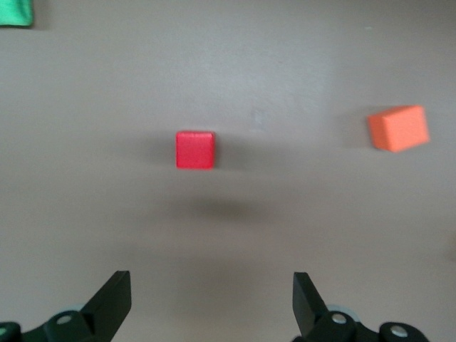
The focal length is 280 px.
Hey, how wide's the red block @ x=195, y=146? Approx. 50 millimeters.
